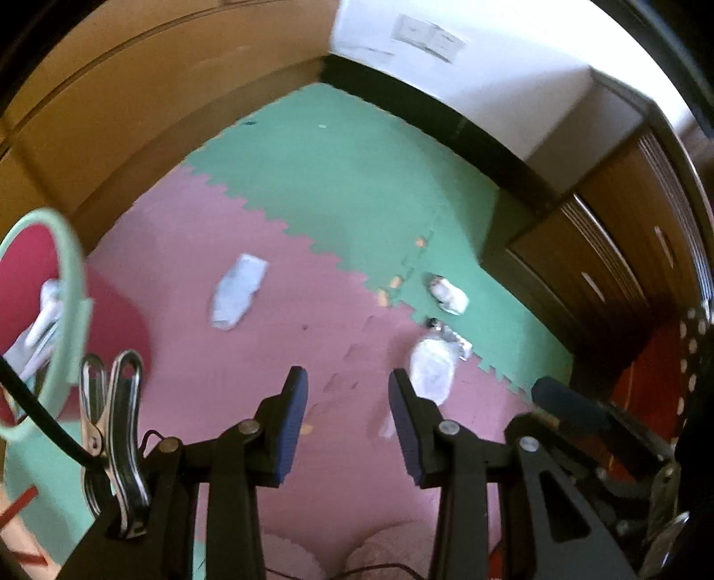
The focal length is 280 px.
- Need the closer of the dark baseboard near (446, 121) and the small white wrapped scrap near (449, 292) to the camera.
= small white wrapped scrap
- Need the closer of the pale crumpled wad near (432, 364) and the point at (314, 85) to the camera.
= pale crumpled wad near (432, 364)
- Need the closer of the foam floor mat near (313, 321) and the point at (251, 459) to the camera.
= point at (251, 459)
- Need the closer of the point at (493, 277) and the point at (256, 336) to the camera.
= point at (256, 336)
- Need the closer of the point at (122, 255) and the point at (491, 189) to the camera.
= point at (122, 255)
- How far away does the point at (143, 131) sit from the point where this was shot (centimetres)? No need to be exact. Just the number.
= 31
